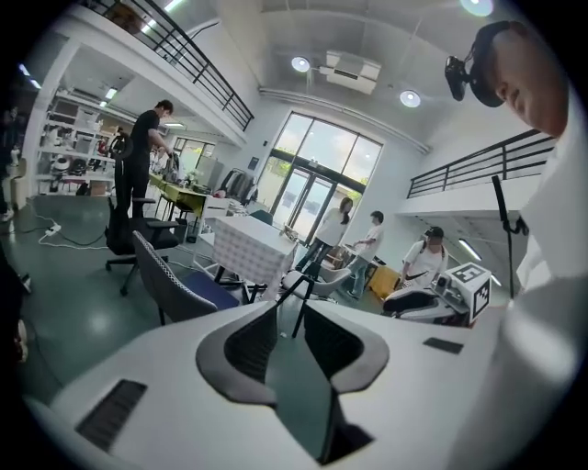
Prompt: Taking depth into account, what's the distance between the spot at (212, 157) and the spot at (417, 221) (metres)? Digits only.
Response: 7.74

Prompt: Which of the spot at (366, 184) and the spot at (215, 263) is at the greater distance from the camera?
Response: spot at (366, 184)

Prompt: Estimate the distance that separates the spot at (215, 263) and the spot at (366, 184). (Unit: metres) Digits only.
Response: 4.60

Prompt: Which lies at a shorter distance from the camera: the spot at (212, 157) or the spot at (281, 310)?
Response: spot at (281, 310)

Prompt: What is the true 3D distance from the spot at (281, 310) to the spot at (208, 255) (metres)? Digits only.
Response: 1.23

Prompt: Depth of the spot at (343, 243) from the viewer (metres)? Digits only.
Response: 4.16

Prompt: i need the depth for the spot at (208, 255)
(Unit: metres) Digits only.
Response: 1.74

